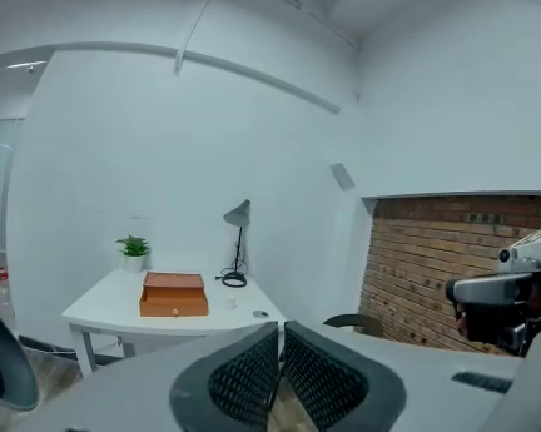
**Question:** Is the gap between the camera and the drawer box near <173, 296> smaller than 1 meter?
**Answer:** yes

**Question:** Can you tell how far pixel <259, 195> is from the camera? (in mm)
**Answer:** The camera is 1257 millimeters from pixel <259, 195>.

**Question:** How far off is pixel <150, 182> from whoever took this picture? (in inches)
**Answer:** The camera is 40.0 inches from pixel <150, 182>.

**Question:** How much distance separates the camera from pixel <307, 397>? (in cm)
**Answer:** Close to 6.9 centimeters.

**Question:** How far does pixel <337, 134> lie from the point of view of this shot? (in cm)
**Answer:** Roughly 149.3 centimeters from the viewpoint.

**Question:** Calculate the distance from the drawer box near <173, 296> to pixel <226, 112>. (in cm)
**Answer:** 112.5 centimeters or so.

